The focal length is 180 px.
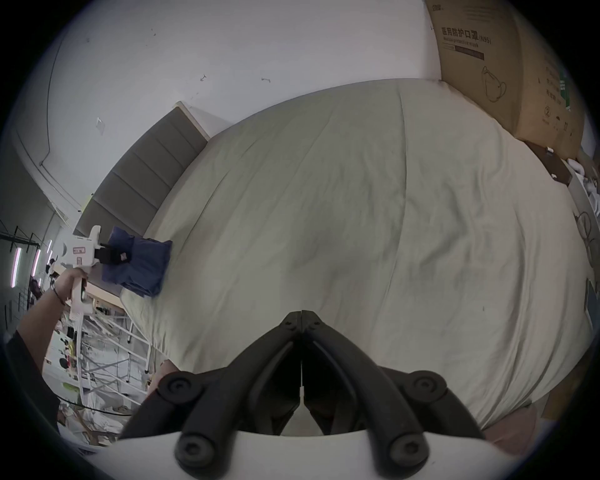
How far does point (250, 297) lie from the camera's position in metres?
0.256

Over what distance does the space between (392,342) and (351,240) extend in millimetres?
142

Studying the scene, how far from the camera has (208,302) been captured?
28.3cm

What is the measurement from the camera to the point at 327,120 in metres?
0.454

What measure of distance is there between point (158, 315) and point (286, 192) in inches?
17.09

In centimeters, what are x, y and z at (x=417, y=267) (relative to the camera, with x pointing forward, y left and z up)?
(18.5, -14.4, -3.3)

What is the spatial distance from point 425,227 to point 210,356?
381 mm

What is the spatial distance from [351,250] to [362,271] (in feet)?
0.110

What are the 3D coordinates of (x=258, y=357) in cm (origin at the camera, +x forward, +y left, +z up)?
(6.2, 1.7, -4.9)

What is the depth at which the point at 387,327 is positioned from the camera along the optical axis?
0.554 ft

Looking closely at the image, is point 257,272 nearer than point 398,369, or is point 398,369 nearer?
point 398,369

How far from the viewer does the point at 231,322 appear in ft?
0.809

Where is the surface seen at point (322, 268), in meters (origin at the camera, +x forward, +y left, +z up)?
(0.235, -0.030, -0.038)

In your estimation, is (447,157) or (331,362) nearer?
(331,362)

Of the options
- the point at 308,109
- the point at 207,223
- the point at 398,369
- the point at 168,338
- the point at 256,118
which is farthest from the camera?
the point at 256,118

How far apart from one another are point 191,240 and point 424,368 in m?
0.520

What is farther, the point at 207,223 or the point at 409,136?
the point at 207,223

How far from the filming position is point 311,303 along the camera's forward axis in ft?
0.714

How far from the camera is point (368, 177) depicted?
28.0 cm

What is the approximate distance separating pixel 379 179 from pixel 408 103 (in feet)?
1.290

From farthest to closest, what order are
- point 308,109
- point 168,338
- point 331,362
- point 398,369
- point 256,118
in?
1. point 256,118
2. point 308,109
3. point 168,338
4. point 398,369
5. point 331,362

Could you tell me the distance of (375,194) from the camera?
0.259 metres

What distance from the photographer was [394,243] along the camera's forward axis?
0.211 m
